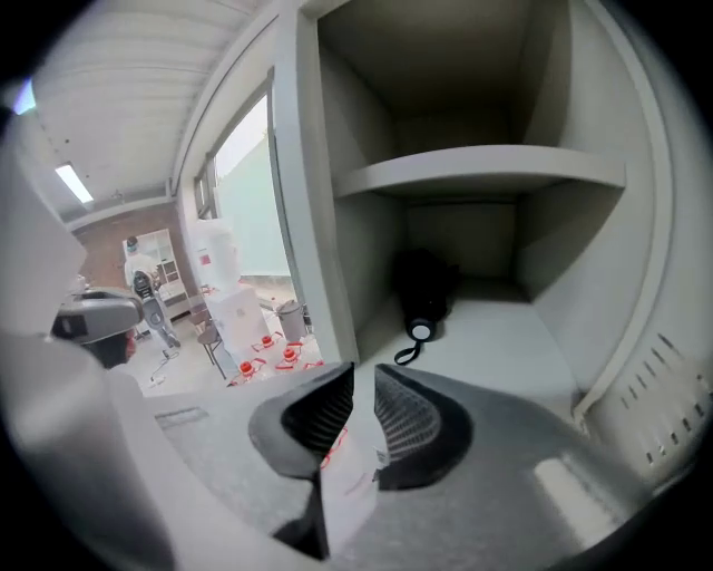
Tell me: the spot at pixel 343,326 or the spot at pixel 431,201, which is nearer the camera?
(A) the spot at pixel 431,201
(B) the spot at pixel 343,326
Answer: (B) the spot at pixel 343,326
If you measured straight from the spot at pixel 485,296 to the spot at pixel 468,224 with a ruler, what would you get?
(A) 29.2 cm
(B) 14.0 cm
(C) 20.2 cm
Answer: (C) 20.2 cm
Which of the two, the spot at pixel 485,296 or the spot at pixel 271,340, is further from the camera?
(A) the spot at pixel 271,340
(B) the spot at pixel 485,296
Answer: (A) the spot at pixel 271,340
What's the 3D distance the spot at pixel 271,340 to the spot at pixel 369,242?
(A) 72.2 cm
(B) 109.2 cm
Answer: (B) 109.2 cm
Identify the one closer to the camera: the spot at pixel 468,224 or the spot at pixel 369,242.
(A) the spot at pixel 468,224
(B) the spot at pixel 369,242
Answer: (B) the spot at pixel 369,242
How much distance separates the camera from the spot at pixel 257,184?
(A) 61.2 cm
(B) 567.2 cm
(C) 128.5 cm
(D) 270.0 cm
Answer: (C) 128.5 cm
